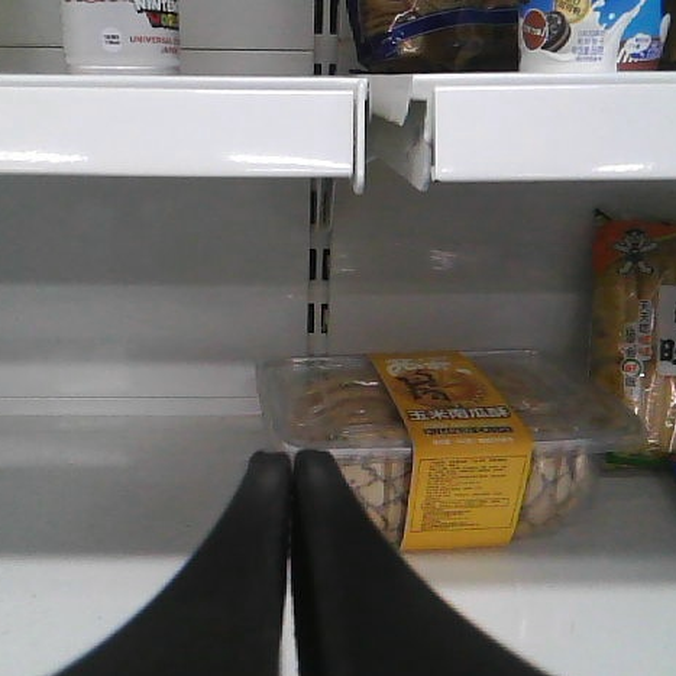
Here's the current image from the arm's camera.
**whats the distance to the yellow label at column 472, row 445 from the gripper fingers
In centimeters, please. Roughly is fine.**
33 centimetres

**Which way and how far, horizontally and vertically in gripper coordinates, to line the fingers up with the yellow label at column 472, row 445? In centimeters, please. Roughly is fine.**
11 centimetres right, 15 centimetres down

